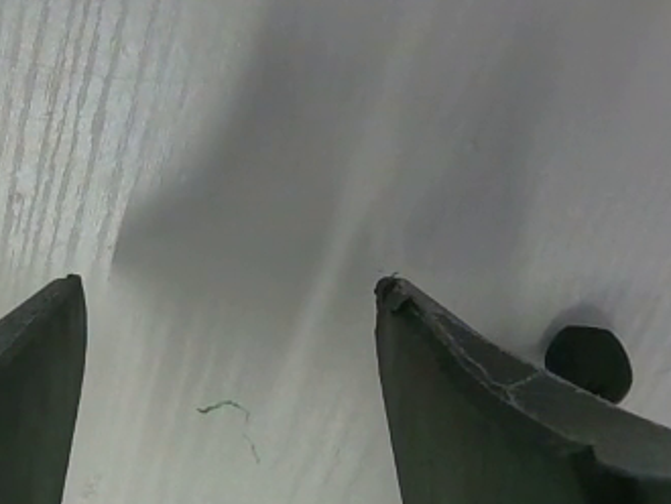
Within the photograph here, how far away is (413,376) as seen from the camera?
0.122 meters

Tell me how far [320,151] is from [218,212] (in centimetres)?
2.4

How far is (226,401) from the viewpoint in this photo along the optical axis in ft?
0.558

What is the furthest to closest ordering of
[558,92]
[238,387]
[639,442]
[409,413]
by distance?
[238,387] → [558,92] → [409,413] → [639,442]

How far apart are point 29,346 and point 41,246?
0.059 meters

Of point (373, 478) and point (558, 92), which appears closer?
point (558, 92)

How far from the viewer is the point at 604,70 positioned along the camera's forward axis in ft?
0.478

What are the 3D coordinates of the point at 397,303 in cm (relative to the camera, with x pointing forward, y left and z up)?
(13.3, -1.0, -0.8)

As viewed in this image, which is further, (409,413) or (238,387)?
(238,387)

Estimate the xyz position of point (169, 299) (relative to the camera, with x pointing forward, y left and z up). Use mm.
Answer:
(162, 34, -10)

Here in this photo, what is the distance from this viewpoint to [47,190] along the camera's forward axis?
155 mm

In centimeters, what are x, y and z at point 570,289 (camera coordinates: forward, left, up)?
(16.0, -4.5, -0.7)

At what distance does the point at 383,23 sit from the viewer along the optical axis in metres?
0.143

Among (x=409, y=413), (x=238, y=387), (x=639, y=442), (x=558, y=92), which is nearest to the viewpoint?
(x=639, y=442)

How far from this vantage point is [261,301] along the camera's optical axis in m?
0.162

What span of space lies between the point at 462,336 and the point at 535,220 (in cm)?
4.8

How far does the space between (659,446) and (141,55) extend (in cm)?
11.0

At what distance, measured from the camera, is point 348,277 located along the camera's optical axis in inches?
6.30

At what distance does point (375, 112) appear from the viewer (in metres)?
0.149

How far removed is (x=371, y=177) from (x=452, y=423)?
6.2 cm

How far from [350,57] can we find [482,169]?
32 mm

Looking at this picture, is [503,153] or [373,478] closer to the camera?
[503,153]

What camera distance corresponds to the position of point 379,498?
17.7 centimetres
